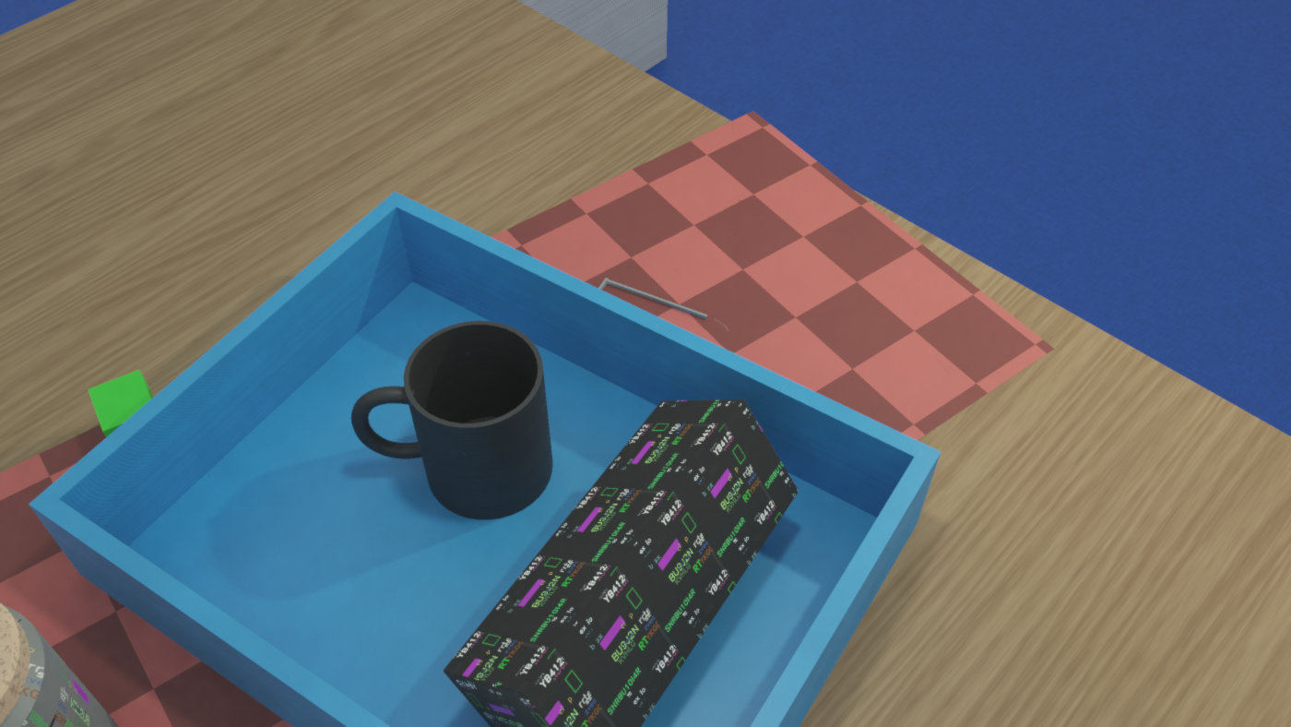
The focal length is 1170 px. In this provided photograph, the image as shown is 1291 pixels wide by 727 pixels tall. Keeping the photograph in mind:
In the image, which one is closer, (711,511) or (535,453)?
(711,511)

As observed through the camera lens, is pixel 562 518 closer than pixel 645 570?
No

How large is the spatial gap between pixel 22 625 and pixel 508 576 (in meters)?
0.26

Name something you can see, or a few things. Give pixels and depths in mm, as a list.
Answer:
- hex key (652, 298): 827 mm
- box (630, 575): 583 mm

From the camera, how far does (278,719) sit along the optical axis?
24.80 inches

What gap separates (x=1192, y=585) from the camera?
0.68 metres

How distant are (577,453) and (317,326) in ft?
0.63

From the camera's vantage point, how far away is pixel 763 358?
0.80 m

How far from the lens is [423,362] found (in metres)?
0.68

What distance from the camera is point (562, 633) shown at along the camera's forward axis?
557mm

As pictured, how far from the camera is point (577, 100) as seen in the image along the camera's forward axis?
0.98 meters

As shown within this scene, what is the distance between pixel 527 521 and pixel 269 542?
6.05 inches

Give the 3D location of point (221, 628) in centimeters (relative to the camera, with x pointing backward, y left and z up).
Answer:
(-58.2, 21.2, -13.2)

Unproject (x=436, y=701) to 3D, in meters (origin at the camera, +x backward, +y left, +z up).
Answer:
(-0.633, 0.113, -0.184)

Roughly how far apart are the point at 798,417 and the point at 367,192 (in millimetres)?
409

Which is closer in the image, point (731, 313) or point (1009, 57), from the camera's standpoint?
point (731, 313)

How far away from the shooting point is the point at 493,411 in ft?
2.46

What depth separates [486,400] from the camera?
741mm
